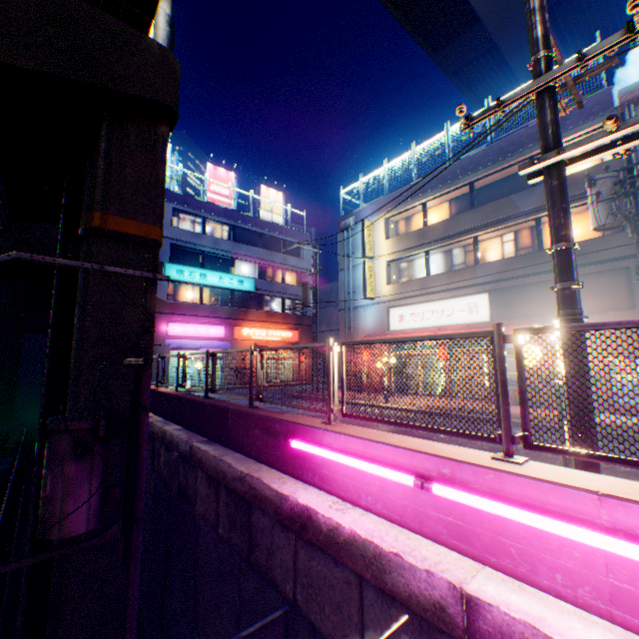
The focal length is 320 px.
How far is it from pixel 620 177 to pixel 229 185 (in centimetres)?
2930

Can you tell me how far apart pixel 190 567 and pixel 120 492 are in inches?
124

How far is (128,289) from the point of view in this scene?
276 inches

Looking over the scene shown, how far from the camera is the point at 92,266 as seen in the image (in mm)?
5191

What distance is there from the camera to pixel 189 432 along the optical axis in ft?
25.8

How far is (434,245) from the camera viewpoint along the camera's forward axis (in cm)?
1812

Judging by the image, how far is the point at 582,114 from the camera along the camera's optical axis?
43.9 feet

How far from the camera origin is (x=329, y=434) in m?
4.42

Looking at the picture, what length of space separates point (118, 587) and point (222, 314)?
22335 millimetres

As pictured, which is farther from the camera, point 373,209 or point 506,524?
point 373,209

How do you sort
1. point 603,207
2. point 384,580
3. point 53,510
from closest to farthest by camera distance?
point 384,580 → point 53,510 → point 603,207

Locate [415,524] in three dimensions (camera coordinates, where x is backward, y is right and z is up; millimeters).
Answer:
(-3336, 1006, -2142)

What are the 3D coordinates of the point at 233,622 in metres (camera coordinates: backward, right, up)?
(-5.42, -1.46, -5.14)

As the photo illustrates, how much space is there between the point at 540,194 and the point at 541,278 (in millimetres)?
3807

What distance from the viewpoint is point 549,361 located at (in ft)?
44.5

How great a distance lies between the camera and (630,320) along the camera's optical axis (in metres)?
2.58

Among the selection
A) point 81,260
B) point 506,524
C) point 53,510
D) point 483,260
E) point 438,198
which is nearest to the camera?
point 506,524

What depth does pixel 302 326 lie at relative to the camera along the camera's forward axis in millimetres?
32906

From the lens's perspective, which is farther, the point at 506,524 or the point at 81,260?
the point at 81,260

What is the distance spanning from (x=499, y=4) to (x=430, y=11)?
175 inches

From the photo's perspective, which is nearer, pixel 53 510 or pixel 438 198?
pixel 53 510

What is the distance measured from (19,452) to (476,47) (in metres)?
55.0

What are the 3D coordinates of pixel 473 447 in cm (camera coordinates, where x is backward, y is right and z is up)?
(-798, 385, -320)
